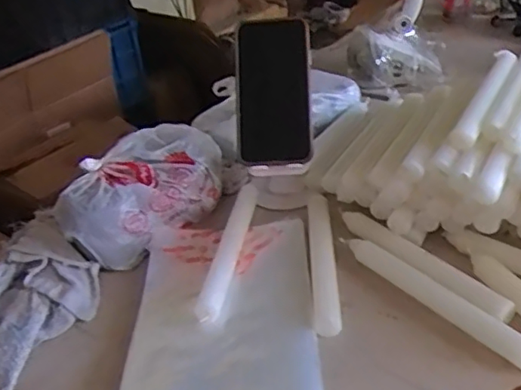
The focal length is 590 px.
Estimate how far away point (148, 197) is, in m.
0.587
